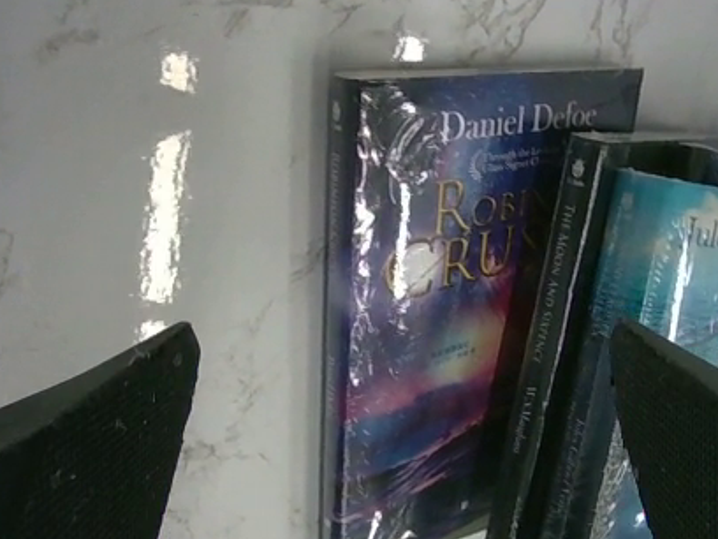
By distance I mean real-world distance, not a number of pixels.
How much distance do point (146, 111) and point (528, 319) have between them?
0.184 metres

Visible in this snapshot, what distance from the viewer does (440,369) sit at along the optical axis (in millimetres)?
285

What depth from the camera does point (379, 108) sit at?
225mm

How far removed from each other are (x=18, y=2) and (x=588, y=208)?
193 millimetres

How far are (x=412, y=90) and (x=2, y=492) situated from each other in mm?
181

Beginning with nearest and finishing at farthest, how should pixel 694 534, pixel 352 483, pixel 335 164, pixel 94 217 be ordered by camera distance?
pixel 694 534 → pixel 94 217 → pixel 335 164 → pixel 352 483

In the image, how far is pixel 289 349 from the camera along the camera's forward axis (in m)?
0.267

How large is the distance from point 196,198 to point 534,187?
134mm

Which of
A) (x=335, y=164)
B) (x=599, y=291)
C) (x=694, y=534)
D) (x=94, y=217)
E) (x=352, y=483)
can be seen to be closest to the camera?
(x=694, y=534)

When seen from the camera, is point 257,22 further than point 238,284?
No

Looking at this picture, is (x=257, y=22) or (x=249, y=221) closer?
(x=257, y=22)

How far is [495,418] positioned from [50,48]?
9.22 inches

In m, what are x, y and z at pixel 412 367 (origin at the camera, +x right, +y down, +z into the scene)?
(0.022, 0.039, 0.276)

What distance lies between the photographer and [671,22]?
0.316 meters

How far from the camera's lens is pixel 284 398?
0.275 m

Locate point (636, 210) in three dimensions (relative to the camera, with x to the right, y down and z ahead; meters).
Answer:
(0.101, -0.021, 0.243)

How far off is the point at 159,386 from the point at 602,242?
0.184 meters

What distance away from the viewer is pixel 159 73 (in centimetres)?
20.4

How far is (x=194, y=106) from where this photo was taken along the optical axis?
0.700 feet

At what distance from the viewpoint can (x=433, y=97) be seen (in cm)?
23.4

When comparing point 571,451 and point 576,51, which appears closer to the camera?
point 571,451

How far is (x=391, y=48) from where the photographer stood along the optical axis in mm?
241

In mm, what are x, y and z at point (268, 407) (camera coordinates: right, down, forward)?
(-35, 53, 272)
